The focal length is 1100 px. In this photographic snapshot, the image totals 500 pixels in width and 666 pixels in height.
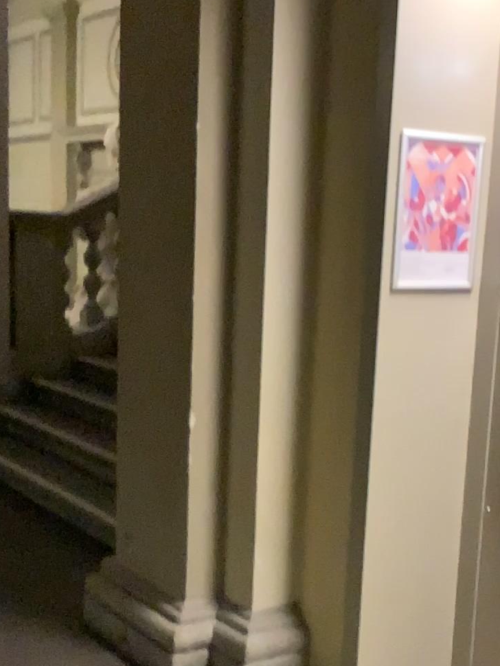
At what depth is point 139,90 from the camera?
364 centimetres

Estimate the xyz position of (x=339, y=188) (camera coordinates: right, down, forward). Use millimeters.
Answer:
(278, -441, 3440)

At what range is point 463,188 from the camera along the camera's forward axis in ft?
11.1

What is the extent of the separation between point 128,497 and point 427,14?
1.85 m

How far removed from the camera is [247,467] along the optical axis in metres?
3.52

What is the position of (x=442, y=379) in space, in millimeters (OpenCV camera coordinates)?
(602, 143, 3415)

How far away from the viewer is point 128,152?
3.67 meters

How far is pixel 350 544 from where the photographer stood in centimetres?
337

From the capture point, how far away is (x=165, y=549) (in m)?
3.67

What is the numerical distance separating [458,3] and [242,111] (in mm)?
715

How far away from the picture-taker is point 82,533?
495 centimetres

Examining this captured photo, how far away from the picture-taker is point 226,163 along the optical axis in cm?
351

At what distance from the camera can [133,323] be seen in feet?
12.2

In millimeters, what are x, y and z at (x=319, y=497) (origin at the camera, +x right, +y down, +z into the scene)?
(222, 528, 3503)
